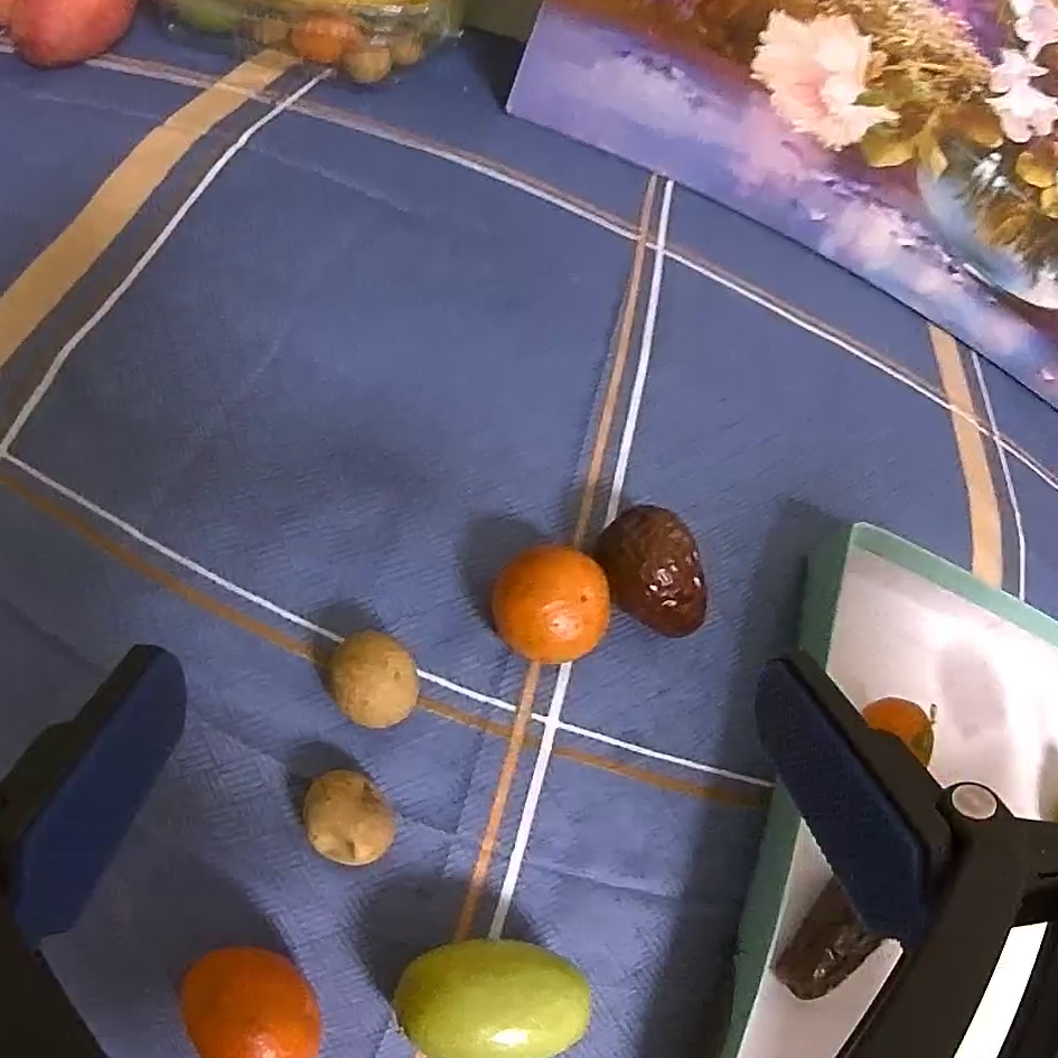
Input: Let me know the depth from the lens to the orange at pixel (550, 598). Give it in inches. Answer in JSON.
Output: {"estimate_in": 7.4}
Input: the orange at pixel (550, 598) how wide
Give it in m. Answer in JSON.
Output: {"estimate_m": 0.034}
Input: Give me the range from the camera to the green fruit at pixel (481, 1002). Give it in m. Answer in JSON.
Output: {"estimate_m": 0.125}
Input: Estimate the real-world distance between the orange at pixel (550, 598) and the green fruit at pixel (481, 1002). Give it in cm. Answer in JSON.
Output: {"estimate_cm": 11.2}
